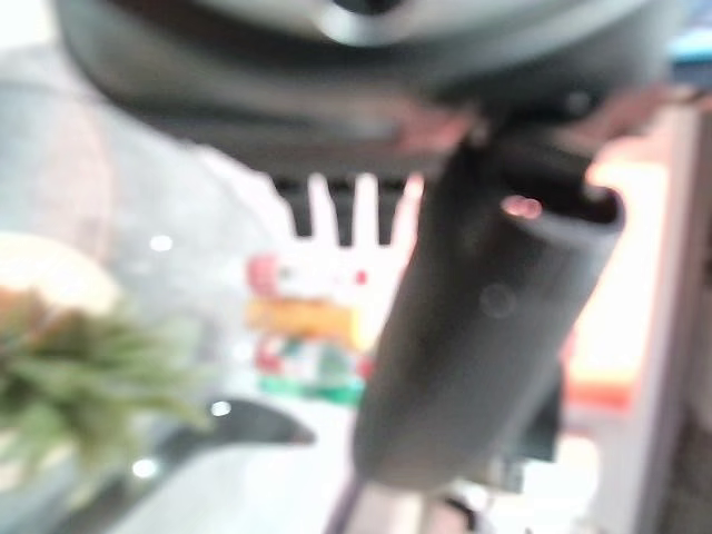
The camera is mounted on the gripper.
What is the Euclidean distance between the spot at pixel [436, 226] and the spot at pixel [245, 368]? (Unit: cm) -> Straight line: 46.5cm.
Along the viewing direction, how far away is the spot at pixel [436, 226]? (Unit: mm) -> About 62mm.
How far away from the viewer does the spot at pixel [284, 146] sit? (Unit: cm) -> The spot at pixel [284, 146] sits about 6.0cm away.
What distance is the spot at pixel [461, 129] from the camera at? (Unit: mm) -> Around 54mm.
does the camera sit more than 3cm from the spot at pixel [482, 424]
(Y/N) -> Y
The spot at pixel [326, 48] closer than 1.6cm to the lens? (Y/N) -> N
